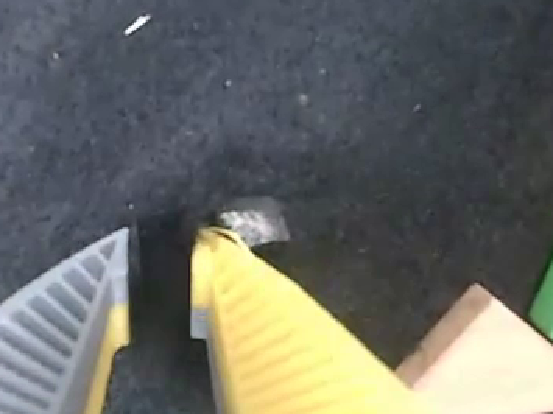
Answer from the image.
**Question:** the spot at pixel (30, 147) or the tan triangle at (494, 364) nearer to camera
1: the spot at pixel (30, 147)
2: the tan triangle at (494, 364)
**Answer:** 1

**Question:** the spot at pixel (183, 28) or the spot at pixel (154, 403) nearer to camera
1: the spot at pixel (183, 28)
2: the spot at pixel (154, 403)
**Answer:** 1

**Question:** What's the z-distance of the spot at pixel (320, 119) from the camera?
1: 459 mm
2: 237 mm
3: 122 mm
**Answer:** 3

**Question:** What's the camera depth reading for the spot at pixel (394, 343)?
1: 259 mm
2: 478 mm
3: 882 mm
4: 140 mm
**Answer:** 4

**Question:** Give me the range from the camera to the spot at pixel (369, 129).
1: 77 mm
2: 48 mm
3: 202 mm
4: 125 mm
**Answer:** 4

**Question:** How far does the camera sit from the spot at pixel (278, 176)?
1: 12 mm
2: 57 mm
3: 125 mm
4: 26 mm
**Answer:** 3

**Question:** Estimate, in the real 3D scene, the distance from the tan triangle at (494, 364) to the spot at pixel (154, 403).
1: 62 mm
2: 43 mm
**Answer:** 1

